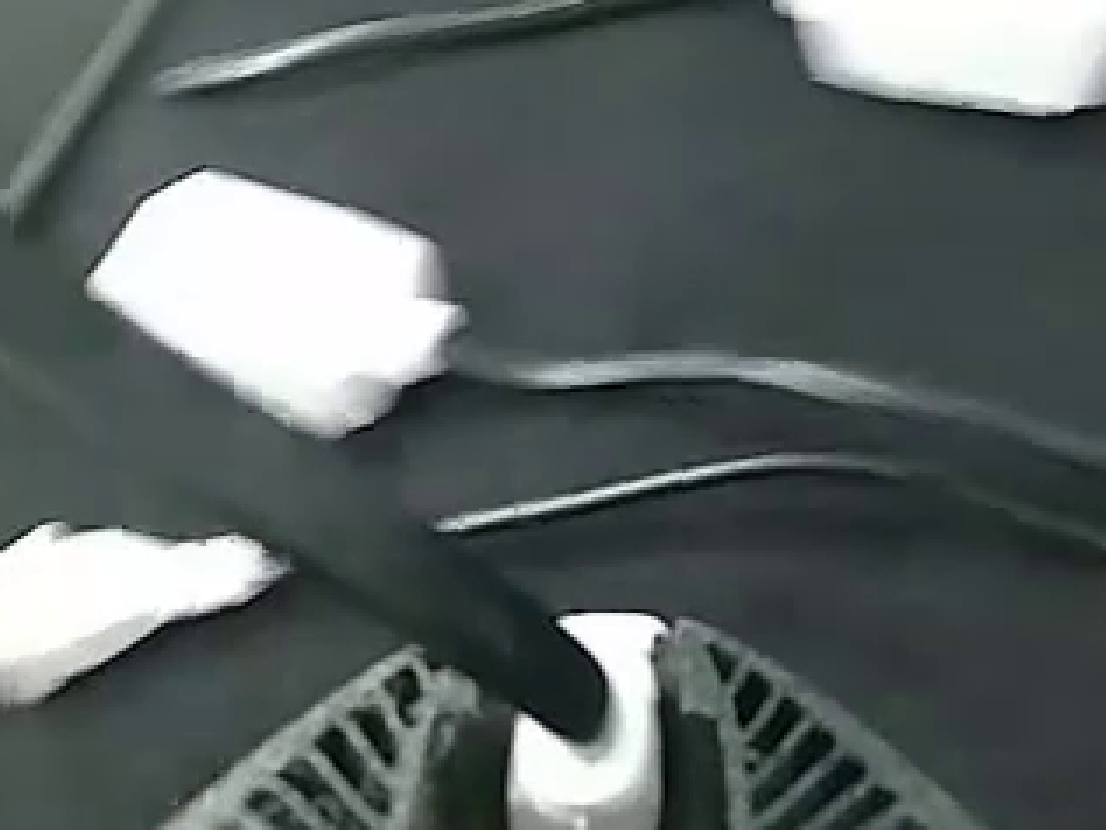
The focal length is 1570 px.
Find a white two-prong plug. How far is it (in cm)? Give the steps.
Location: (582, 828)
Edge pixels: (505, 773), (663, 773)
Size in pixels = 663 − 505 = 158 px
True size ≈ 1.2 cm
Depth = focal length × true size / size in pixels = 1570 × 1.2 / 158 = 11.9 cm
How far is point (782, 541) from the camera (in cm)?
23.1
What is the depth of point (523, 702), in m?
0.111
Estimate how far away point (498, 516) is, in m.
0.241
